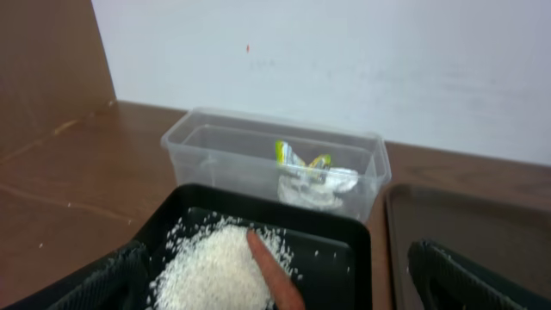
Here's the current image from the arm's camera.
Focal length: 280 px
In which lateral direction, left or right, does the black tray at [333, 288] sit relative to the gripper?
right

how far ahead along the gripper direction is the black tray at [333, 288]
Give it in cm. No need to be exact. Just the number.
15

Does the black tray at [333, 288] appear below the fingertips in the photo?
yes

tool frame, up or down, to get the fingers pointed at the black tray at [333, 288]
down

